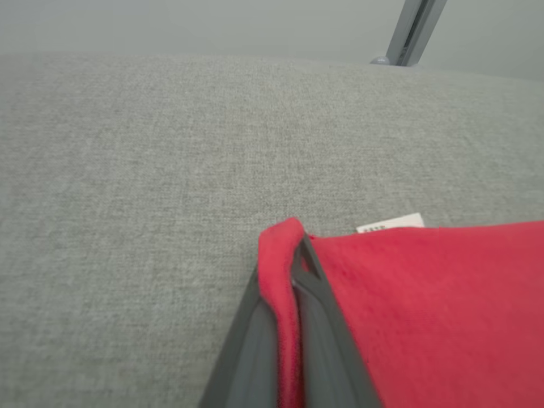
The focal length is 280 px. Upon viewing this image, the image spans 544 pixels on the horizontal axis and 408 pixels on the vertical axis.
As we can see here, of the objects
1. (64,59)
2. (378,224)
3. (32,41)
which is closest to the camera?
(378,224)

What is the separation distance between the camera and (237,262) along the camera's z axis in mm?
100

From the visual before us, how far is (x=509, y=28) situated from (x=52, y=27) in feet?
2.54

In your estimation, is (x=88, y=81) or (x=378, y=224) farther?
(x=88, y=81)

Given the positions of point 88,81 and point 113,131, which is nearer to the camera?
point 113,131

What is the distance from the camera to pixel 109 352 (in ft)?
0.27

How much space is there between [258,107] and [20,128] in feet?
0.40

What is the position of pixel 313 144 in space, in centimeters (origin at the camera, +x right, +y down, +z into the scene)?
(2.2, -3.1, 14.4)

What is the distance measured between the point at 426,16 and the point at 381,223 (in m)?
0.51

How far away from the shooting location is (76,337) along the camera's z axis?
83 millimetres

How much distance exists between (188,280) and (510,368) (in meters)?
0.11

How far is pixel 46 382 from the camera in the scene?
7.6 cm

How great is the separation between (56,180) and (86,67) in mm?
110

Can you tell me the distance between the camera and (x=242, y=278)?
9.6 centimetres

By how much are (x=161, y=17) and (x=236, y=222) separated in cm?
49.8

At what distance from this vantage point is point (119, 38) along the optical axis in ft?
1.61

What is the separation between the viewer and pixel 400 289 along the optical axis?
0.300 ft

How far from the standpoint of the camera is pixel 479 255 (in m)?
0.10

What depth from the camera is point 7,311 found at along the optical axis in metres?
0.09

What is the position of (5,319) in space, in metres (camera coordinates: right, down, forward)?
(-0.082, 0.036, 0.086)

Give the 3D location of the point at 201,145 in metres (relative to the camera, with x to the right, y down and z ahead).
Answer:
(-0.034, -0.029, 0.140)

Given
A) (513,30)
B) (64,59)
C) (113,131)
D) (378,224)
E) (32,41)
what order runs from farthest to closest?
1. (32,41)
2. (513,30)
3. (64,59)
4. (113,131)
5. (378,224)

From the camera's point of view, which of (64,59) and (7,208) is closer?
(7,208)
